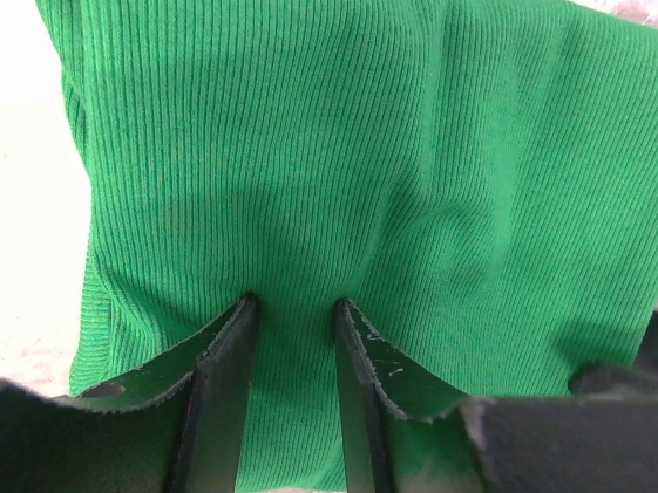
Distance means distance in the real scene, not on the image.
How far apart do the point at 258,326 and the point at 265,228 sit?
0.034m

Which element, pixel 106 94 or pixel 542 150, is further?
pixel 542 150

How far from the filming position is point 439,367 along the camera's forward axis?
0.528ft

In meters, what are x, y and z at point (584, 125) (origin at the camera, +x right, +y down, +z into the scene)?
(0.078, -0.037, 0.142)

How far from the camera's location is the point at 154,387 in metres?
0.075

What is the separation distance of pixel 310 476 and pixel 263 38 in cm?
14.4

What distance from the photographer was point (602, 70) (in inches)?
5.33

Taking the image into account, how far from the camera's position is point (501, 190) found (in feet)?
0.477

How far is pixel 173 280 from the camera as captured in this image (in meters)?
0.126

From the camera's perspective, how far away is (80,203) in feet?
0.433

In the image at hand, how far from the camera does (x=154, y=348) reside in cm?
13.2

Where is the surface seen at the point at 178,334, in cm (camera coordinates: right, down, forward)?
(-4.4, 2.6, 13.3)

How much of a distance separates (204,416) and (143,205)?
59 mm

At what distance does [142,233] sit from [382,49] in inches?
3.05

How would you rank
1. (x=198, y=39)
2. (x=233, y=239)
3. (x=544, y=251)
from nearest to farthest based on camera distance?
1. (x=198, y=39)
2. (x=233, y=239)
3. (x=544, y=251)

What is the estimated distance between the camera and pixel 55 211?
13.1 cm

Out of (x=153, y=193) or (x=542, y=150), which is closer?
(x=153, y=193)

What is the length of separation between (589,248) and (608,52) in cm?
6.2

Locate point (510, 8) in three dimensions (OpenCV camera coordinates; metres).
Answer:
(0.048, -0.064, 0.124)

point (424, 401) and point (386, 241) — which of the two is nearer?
point (424, 401)

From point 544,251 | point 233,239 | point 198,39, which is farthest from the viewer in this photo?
point 544,251

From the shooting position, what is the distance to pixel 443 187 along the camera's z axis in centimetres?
13.5
